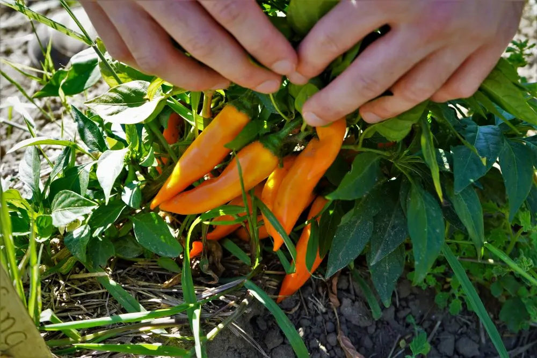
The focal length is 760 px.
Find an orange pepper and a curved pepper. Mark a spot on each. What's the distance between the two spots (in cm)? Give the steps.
Orange pepper: pixel (300, 256), depth ~ 52.8 cm
Curved pepper: pixel (230, 177), depth ~ 50.0 cm
Gap across the image ~ 7.3 cm
Depth gap = 52.8 - 50.0 = 2.8 cm
Distance = sqrt(gap across the image**2 + depth gap**2) = sqrt(7.3**2 + 2.8**2) = 7.8 cm
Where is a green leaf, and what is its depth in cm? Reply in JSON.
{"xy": [425, 230], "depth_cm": 45.6}
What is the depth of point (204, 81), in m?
0.423
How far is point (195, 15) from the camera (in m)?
0.381
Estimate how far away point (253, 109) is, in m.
0.499
